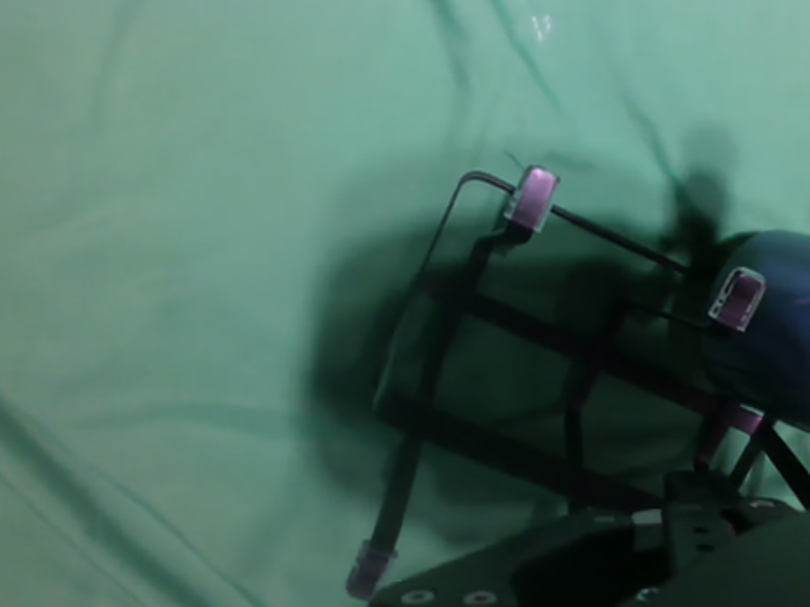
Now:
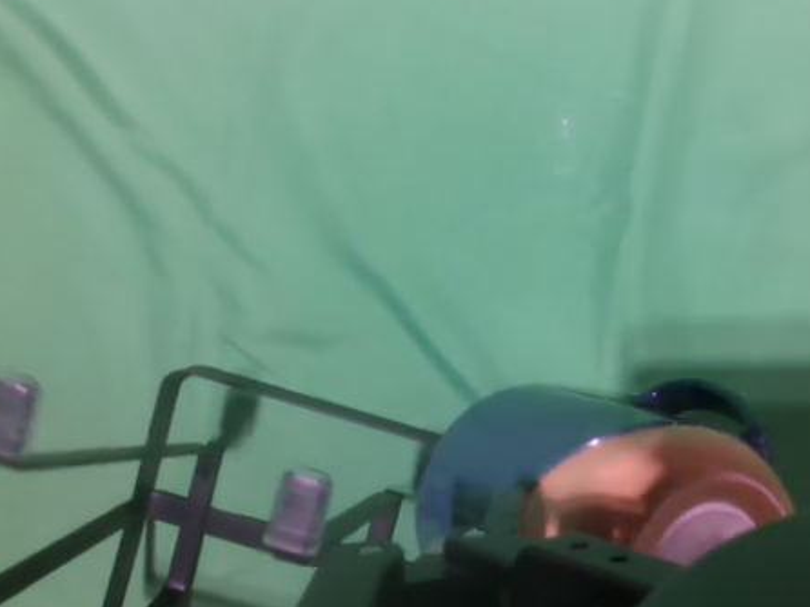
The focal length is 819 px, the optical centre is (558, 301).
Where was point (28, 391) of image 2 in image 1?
[552, 179]
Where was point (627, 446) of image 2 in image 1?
out of view
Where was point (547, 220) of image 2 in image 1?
[795, 95]
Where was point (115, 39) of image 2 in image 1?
out of view
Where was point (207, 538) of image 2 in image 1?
[465, 313]
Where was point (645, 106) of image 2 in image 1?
out of view
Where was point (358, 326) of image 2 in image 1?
[621, 157]
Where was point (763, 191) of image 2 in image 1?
out of view
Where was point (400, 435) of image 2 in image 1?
[637, 253]
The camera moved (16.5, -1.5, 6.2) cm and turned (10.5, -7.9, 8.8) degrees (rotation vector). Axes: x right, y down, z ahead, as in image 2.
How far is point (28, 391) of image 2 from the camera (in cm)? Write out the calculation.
Match in image 1: (552, 179)
Lens distortion: small
Without the rotation = (552, 179) rotated by (-10.5, 7.9, -8.8) degrees = (658, 323)
Disparity in x = 658 - 28 = 630 px
Pixels from centre = 658 - 558 = 100 px
Depth = (focal length × move right - pixels from centre × move ahead) / disparity = (819 × 16.5 - 100 × 6.2) / 630 = (13513.5 - 620) / 630 = 12893.5 / 630 = 20.5 cm
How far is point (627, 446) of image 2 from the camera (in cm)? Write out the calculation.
Match in image 1: out of view, so can't triangulate
Estimated depth ≈ 21.9 cm
